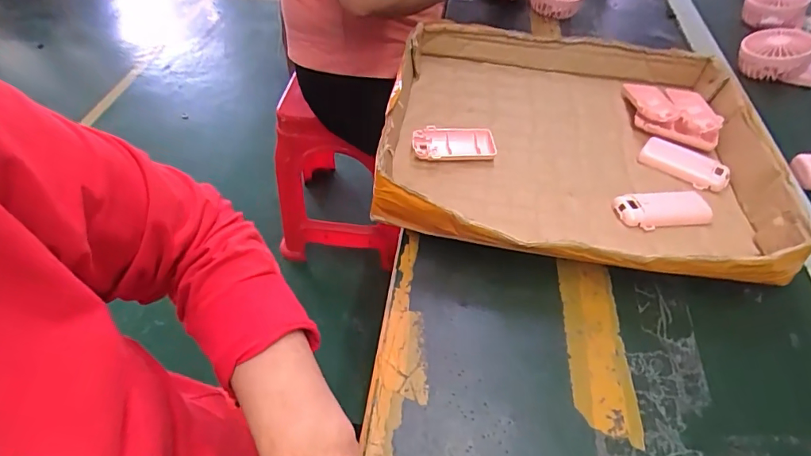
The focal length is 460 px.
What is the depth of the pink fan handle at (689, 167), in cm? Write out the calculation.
Opposite edges: (643, 146), (728, 184)
Actual size ≈ 10.8 cm
Size in the image = √((728 − 643)² + (184 − 146)²) = 93 px
Distance = focal length × actual size / size in the image = 460 × 10.8 / 93 = 53.4 cm
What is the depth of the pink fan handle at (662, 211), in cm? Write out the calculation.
Opposite edges: (615, 212), (711, 208)
Actual size ≈ 9.9 cm
Size in the image = √((711 − 615)² + (212 − 208)²) = 96 px
Distance = focal length × actual size / size in the image = 460 × 9.9 / 96 = 47.4 cm
